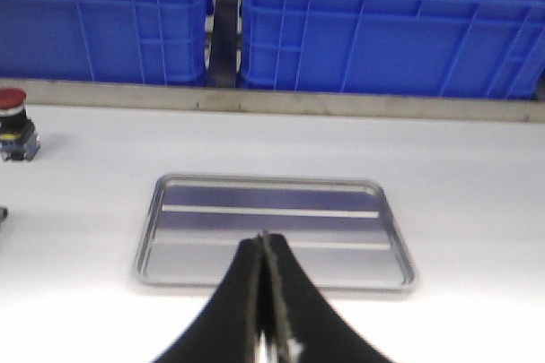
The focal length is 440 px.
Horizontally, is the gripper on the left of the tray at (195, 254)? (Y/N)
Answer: N
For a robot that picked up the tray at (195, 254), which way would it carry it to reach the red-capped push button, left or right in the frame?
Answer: left
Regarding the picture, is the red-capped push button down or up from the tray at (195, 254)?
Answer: up
